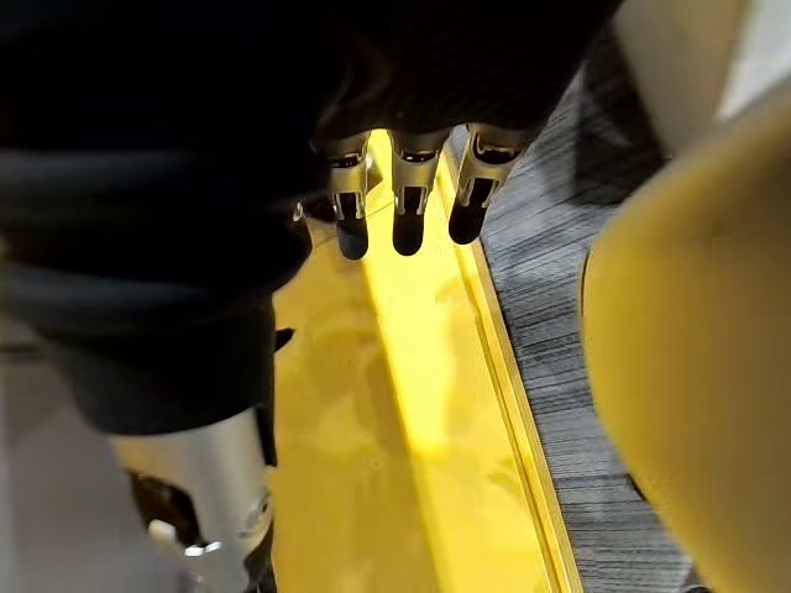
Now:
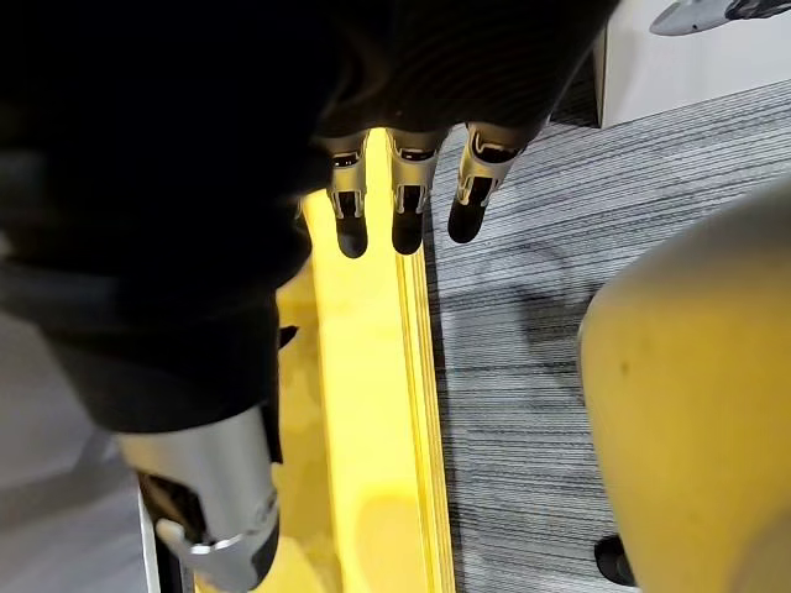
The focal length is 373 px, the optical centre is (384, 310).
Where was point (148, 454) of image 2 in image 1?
on the gripper
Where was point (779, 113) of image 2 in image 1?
out of view
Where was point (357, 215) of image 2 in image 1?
on the gripper
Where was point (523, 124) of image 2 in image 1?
on the gripper
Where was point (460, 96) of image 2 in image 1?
on the gripper
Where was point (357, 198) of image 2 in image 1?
on the gripper
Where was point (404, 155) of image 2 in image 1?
on the gripper
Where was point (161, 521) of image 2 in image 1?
on the gripper
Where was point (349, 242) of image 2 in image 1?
on the gripper
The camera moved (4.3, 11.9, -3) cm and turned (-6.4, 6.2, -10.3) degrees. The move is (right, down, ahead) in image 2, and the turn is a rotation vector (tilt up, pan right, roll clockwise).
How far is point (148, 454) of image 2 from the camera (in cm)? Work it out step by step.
Match in image 1: it moves with the camera, so can't triangulate
Depth ≈ 6.1 cm
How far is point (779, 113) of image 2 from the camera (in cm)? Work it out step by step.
Match in image 1: out of view, so can't triangulate
Depth ≈ 39.4 cm
